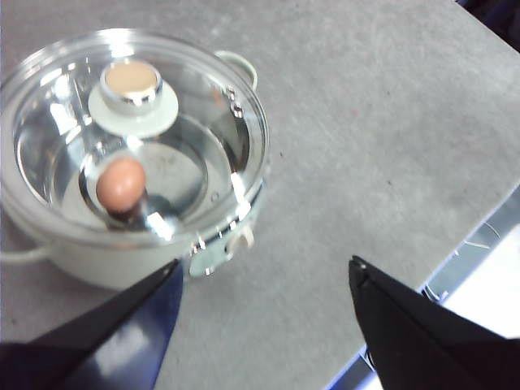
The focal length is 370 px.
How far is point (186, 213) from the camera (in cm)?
42.4
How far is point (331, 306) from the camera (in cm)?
42.8
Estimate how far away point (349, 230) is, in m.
0.48
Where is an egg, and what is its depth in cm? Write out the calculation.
Location: (119, 187)
Edges: (101, 205), (141, 166)
Size in the image = sqrt((141 - 101)^2 + (205 - 166)^2) = 56 px
Actual size: about 5.2 cm
Depth = focal length * actual size / size in the image = 370 * 5.2 / 56 = 34.4 cm
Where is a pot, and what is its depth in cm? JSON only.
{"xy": [100, 97], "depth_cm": 29.7}
